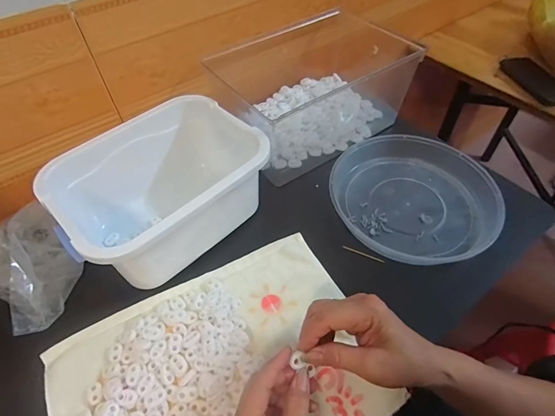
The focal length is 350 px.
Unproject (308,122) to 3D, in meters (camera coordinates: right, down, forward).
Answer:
(0.056, -0.154, 0.628)

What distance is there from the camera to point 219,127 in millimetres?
504

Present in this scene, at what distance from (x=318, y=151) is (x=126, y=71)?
0.320 m

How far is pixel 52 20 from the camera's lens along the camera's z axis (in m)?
0.418

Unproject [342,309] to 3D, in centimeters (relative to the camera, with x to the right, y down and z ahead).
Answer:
(5.8, 9.1, 31.4)

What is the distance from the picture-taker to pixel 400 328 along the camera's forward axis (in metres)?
0.310

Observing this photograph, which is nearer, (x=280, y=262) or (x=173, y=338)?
(x=173, y=338)

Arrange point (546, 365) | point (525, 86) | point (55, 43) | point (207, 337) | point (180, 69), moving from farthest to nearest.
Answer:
point (525, 86) → point (546, 365) → point (180, 69) → point (55, 43) → point (207, 337)

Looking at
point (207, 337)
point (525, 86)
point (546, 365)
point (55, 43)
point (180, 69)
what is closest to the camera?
point (207, 337)

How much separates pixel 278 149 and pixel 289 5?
0.250 m

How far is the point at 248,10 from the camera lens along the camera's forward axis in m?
0.560

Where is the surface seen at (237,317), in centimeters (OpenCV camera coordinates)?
(-4.8, 13.0, 41.7)

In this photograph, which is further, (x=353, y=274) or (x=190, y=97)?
(x=353, y=274)

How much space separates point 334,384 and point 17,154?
51.1cm

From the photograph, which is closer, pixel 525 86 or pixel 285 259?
pixel 285 259

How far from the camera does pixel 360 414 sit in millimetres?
354

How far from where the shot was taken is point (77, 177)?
0.445 metres

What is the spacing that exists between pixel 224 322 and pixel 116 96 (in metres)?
0.364

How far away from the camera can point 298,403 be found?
0.295 metres

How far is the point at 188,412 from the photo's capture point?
35.3cm

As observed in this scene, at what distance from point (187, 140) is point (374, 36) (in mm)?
449

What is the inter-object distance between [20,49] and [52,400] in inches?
15.86

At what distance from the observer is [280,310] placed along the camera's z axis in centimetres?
42.4
